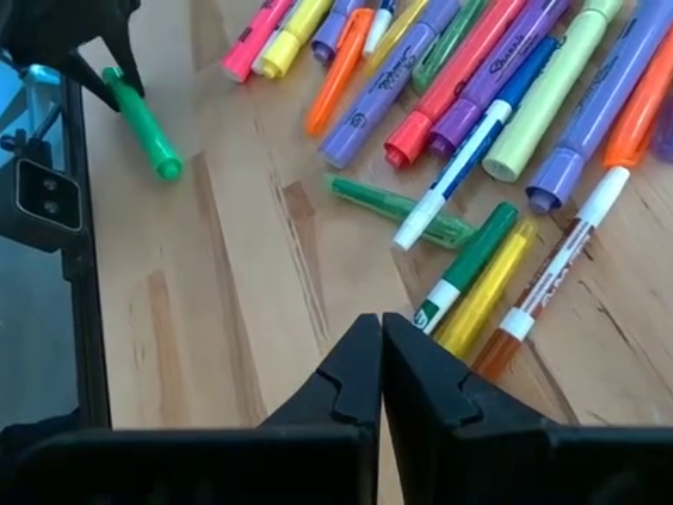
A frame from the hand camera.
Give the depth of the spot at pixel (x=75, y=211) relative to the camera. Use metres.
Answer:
Depth: 0.300m.
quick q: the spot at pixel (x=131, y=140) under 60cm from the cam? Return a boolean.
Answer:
True
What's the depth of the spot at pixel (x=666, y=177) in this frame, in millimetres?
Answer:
Roughly 198mm from the viewpoint.
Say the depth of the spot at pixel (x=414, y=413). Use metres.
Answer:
Approximately 0.074m.
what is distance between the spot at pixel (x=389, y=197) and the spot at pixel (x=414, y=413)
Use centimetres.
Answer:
That's roughly 16.9cm.
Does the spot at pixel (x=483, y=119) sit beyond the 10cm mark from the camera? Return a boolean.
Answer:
True
